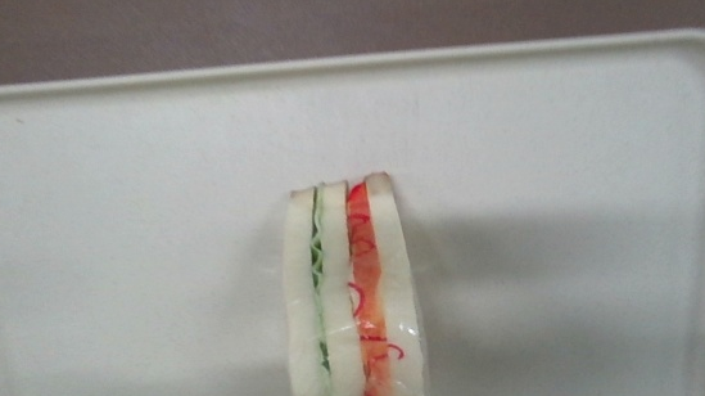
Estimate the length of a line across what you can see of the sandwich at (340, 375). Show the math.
True size ≈ 4.9 cm
Edge pixels: (290, 380), (426, 368)
Size in the image = √((426 − 290)² + (380 − 368)²) = 137 px
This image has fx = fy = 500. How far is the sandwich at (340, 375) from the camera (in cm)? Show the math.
Distance from the camera = focal length × true size ÷ size in the image = 500 × 4.9 ÷ 137 = 17.9 cm
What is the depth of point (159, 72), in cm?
21.8
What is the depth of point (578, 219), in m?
0.235
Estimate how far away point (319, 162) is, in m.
0.228
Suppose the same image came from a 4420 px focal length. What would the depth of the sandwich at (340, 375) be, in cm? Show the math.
Distance from the camera = focal length × true size ÷ size in the image = 4420 × 4.9 ÷ 137 = 158.1 cm
